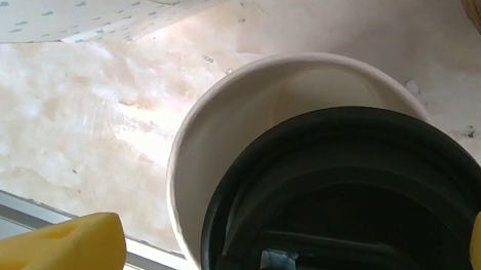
gap fingertips the takeout coffee at pixel <347, 168> ... 1.9 cm
